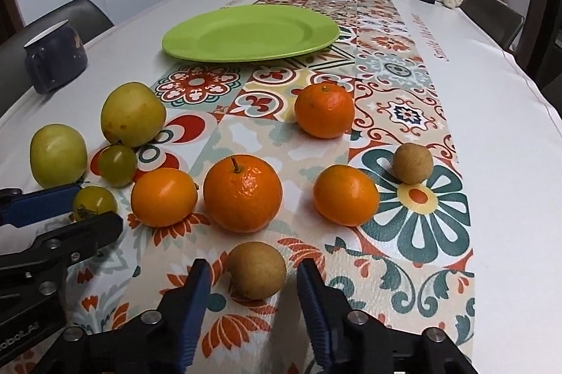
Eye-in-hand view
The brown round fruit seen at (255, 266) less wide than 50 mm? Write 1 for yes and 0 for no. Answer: 1
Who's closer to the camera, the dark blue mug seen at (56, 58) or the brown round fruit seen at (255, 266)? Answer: The brown round fruit.
